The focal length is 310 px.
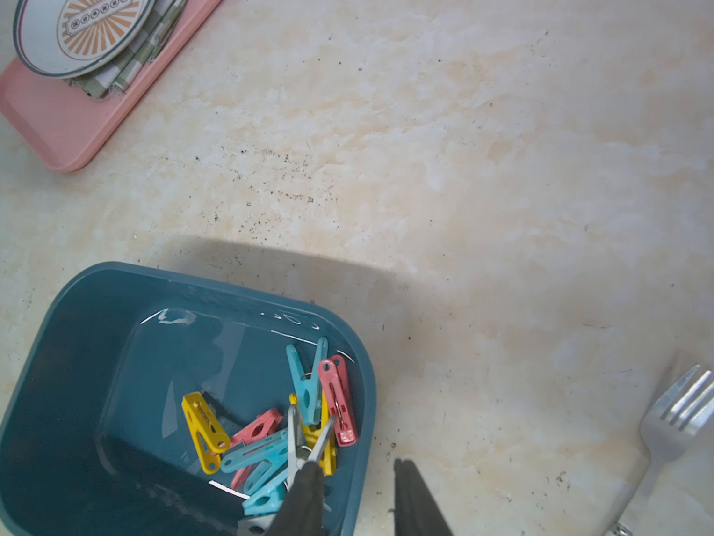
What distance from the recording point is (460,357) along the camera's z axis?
20.9 centimetres

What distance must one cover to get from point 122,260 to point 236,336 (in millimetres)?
151

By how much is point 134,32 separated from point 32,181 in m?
0.197

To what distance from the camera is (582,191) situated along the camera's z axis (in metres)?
0.220

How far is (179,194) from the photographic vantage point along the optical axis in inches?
12.19

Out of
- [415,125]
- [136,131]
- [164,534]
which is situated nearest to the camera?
[164,534]

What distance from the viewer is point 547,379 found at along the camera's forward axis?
0.194m

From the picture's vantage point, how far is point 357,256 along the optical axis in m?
0.247

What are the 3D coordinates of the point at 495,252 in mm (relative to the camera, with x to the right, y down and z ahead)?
(99, -10, 222)

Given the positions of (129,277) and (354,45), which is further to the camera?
(354,45)

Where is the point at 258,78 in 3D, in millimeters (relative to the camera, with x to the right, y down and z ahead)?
(-98, -176, 325)

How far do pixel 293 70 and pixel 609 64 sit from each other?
26.5 centimetres

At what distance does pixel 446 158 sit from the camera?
25.2cm

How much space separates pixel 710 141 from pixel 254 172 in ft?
1.113

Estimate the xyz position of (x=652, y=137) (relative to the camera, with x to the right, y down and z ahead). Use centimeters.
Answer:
(20.4, -8.4, 21.9)

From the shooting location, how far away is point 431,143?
25.9cm

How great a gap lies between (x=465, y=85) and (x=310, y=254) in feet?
0.599

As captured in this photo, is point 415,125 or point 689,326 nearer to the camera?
point 689,326

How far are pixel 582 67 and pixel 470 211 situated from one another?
136 millimetres

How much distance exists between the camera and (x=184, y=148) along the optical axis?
32.5 centimetres

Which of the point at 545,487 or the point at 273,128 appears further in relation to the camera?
the point at 273,128

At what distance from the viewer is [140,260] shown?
0.983 ft

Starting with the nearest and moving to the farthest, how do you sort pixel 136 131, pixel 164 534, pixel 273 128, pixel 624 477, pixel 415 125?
pixel 624 477 → pixel 164 534 → pixel 415 125 → pixel 273 128 → pixel 136 131
